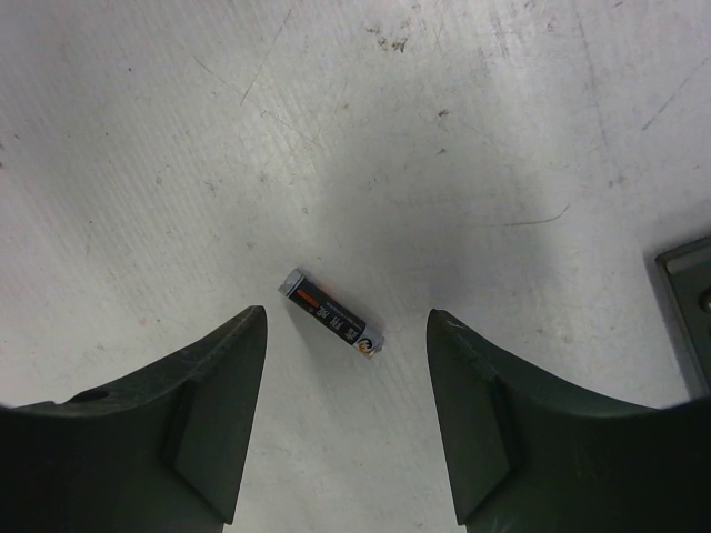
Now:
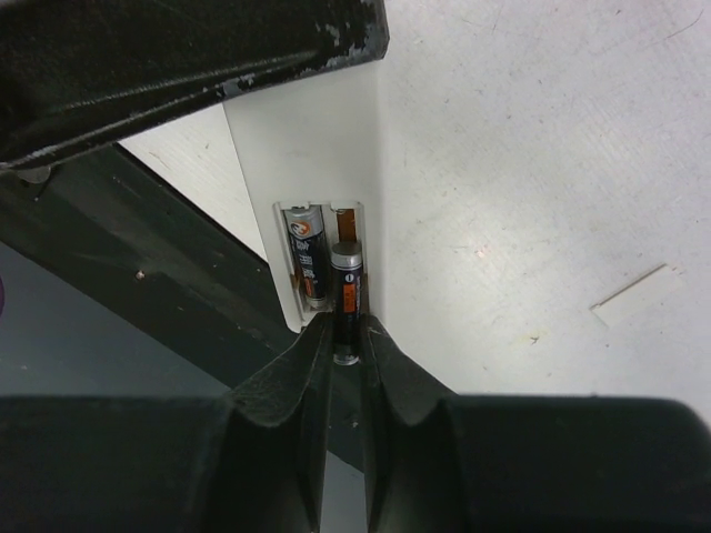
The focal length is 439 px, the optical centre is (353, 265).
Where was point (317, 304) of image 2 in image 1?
moved
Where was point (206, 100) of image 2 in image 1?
moved
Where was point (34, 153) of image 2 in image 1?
moved
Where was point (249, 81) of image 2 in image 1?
moved
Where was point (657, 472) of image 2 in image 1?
on the gripper
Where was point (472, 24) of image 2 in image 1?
[211, 74]
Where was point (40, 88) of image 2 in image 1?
moved
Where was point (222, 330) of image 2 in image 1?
out of view
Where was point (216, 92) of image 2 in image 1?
moved
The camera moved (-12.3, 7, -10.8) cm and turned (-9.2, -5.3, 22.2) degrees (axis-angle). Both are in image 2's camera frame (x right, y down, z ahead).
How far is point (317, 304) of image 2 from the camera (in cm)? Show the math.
Same point in image 1: it moved, so can't triangulate
Depth ≈ 15.0 cm
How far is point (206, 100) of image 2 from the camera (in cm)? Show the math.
Same point in image 1: it moved, so can't triangulate
Depth ≈ 8.1 cm
